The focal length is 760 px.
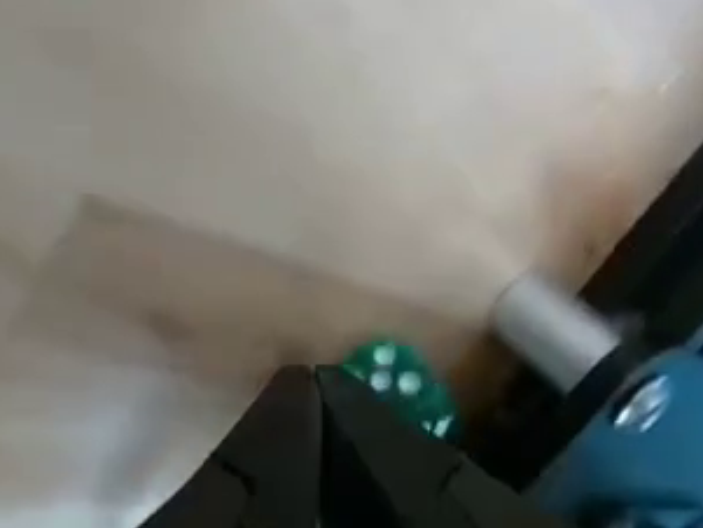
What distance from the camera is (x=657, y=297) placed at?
0.143 m

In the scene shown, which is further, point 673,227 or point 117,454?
point 673,227

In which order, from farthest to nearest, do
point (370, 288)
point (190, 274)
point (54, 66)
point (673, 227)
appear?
1. point (673, 227)
2. point (370, 288)
3. point (190, 274)
4. point (54, 66)

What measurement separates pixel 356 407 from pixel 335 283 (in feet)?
0.068

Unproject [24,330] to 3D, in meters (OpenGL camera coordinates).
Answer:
(-0.036, -0.007, -0.079)

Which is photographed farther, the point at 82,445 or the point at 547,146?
the point at 547,146

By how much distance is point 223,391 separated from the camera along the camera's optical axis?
10.4 centimetres

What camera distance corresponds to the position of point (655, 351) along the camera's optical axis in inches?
4.79

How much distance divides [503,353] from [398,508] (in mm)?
80

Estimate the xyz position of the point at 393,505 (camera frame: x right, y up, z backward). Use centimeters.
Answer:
(0.3, -2.1, -6.7)

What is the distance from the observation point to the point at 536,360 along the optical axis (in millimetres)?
132

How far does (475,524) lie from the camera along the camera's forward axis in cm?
6.4

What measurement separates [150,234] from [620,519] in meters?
0.111

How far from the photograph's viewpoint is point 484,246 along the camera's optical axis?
0.120 meters

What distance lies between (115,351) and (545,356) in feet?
0.237

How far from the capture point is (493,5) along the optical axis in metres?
0.093

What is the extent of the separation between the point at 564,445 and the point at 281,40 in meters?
0.078

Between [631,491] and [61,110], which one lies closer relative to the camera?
[61,110]

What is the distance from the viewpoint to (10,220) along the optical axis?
0.071 metres

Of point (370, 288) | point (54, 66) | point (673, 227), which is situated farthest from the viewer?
point (673, 227)

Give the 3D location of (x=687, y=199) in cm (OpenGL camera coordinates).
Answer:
(5.8, 1.1, -14.2)

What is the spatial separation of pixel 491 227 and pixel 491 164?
12 mm

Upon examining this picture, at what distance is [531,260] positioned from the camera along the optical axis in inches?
5.13
